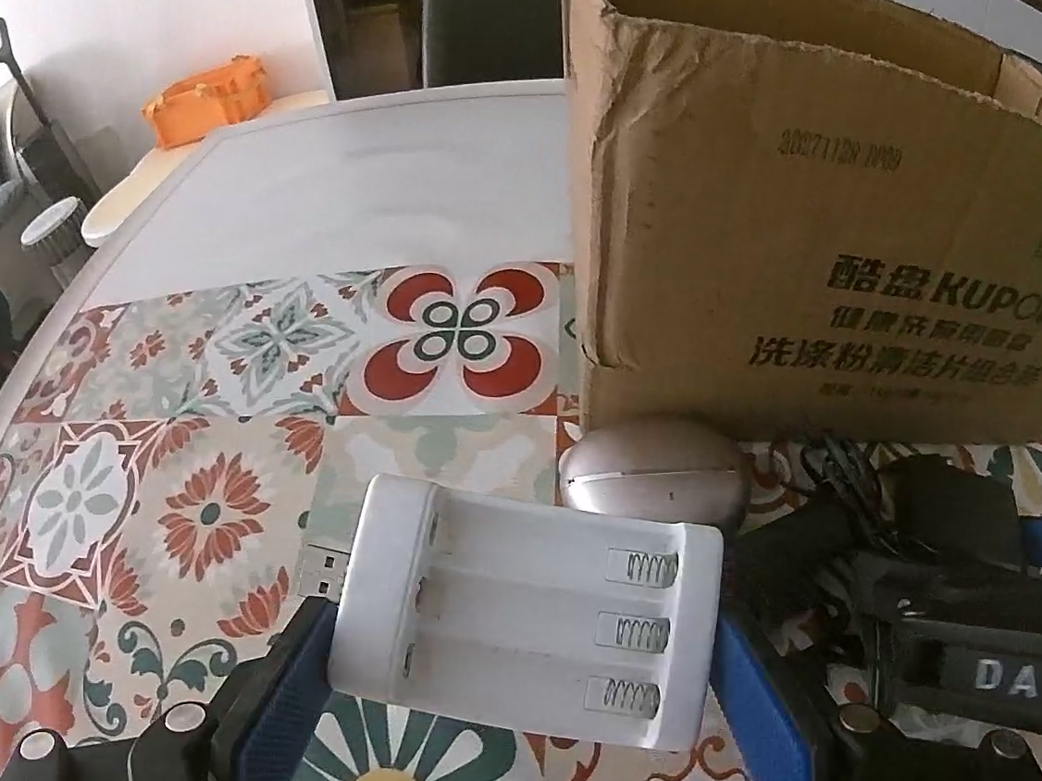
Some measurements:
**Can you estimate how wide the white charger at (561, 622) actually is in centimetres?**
Around 4.5 cm, I'd say.

